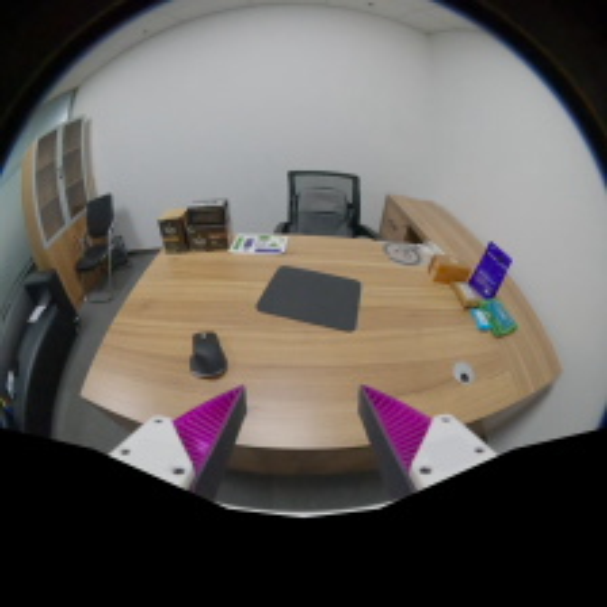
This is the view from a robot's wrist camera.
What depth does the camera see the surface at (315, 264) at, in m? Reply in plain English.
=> The surface at (315, 264) has a depth from the camera of 0.760m.
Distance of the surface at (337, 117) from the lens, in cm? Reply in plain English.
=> In this image, the depth of the surface at (337, 117) is roughly 138.0cm.
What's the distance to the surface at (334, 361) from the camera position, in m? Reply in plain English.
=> Along the camera's viewing axis, the surface at (334, 361) is 0.495m out.
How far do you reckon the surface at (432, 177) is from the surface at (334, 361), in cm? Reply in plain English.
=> In the real scene, the surface at (432, 177) and the surface at (334, 361) are separated by 199.1cm, point to point.
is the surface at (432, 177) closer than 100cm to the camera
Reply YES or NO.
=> NO.
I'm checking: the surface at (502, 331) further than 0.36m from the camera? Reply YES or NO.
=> YES.
